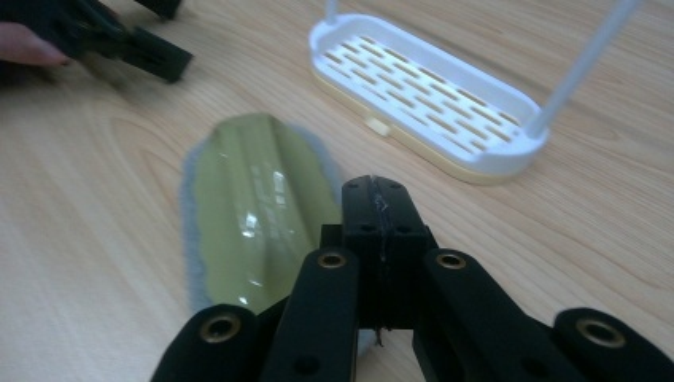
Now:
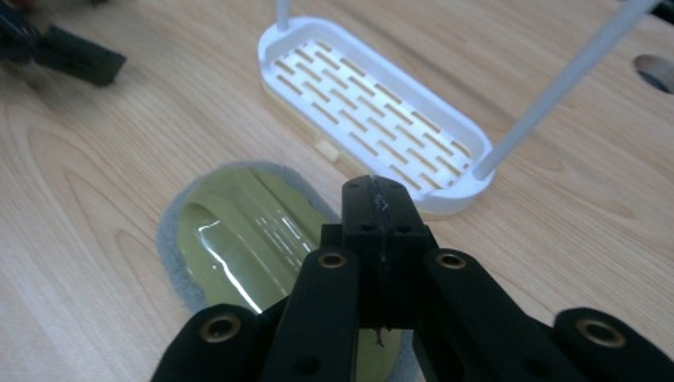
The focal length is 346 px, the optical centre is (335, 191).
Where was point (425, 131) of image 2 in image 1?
[471, 105]
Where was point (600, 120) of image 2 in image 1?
[651, 93]
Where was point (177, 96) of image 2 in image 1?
[236, 88]
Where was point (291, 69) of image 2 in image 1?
[339, 59]
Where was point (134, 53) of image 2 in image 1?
[198, 56]
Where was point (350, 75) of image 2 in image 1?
[394, 61]
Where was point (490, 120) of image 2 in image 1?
[534, 97]
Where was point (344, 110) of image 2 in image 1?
[390, 91]
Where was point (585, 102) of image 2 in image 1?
[633, 78]
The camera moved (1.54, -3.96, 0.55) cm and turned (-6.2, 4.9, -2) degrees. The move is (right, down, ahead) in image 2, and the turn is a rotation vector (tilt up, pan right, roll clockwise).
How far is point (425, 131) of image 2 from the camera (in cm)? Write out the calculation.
Same point in image 1: (471, 105)
Lens distortion: small
Corrected for the turn = (471, 105) rotated by (6.2, -4.9, 2) degrees = (445, 72)
Disparity in y = 72 - 131 = -59 px
Pixels from centre = 72 - 191 = -119 px
Depth = (focal length * move down - pixels from centre * move ahead) / disparity = (346 * (-3.96) - (-119) * 0.55) / (-59) = (-1370.16 - (-65.45)) / (-59) = -1304.71 / (-59) = 22.1 cm
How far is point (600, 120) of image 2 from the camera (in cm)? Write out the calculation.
Same point in image 1: (651, 93)
Lens distortion: small
Corrected for the turn = (651, 93) rotated by (6.2, -4.9, 2) degrees = (614, 70)
Disparity in y = 70 - 120 = -50 px
Pixels from centre = 70 - 191 = -121 px
Depth = (focal length * move down - pixels from centre * move ahead) / disparity = (346 * (-3.96) - (-121) * 0.55) / (-50) = (-1370.16 - (-66.55)) / (-50) = -1303.61 / (-50) = 26.1 cm
